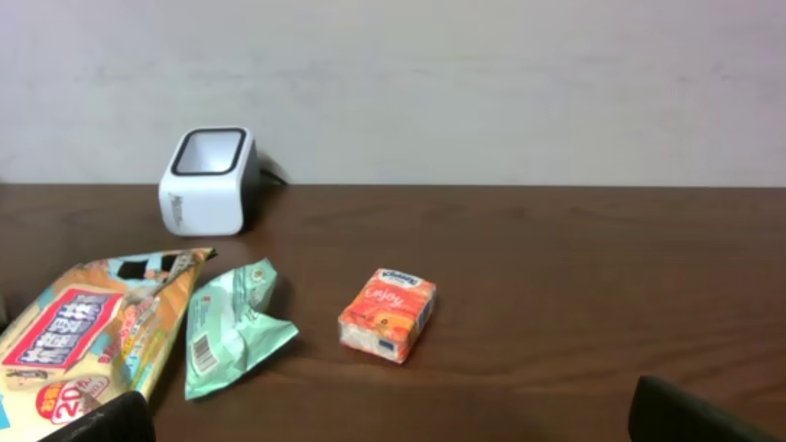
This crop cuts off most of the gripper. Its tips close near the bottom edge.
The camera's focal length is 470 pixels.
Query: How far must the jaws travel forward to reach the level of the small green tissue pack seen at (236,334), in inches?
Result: I'd say 7.4 in.
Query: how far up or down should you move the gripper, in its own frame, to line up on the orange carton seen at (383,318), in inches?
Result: The TCP, moving up or down in gripper coordinates to center on the orange carton seen at (383,318), needs to go 4.2 in down.
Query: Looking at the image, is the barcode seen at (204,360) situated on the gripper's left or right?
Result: The answer is left.
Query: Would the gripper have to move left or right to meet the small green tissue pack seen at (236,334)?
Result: Going by the photo, left.
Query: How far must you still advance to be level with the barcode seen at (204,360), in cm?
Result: About 18.1 cm, forward only.
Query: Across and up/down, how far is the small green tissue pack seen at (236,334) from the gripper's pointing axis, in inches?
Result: Move 3.8 in to the left and 4.1 in down.
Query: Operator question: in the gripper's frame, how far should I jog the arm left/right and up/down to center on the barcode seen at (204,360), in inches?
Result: The alignment correction needed for the barcode seen at (204,360) in gripper coordinates is 4.7 in to the left and 4.7 in down.
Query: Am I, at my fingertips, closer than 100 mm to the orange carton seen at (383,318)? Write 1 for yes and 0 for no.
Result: 0
